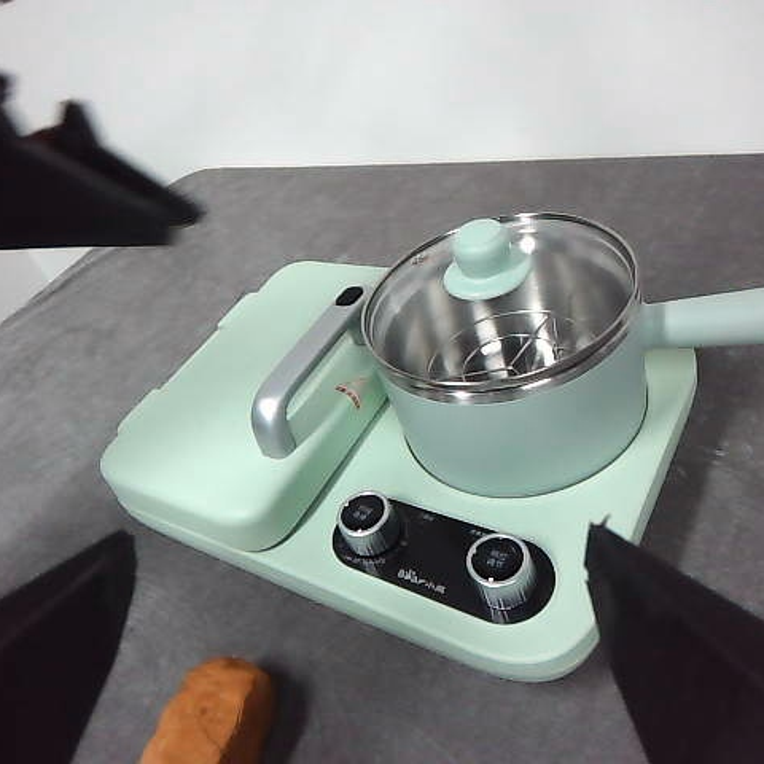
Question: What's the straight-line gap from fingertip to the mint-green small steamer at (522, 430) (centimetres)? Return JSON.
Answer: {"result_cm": 26.6}

